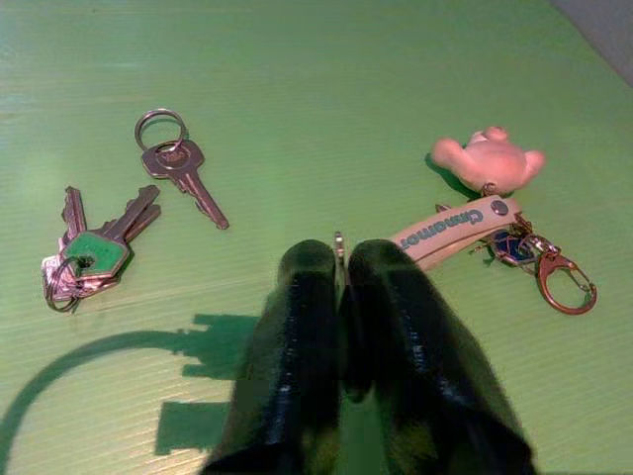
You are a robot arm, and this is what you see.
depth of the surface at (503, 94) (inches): 9.5
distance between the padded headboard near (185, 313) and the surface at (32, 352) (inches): can't see any padded headboard
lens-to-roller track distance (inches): not in view
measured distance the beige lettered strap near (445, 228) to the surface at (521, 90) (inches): 5.8
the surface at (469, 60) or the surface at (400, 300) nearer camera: surface at (400, 300)
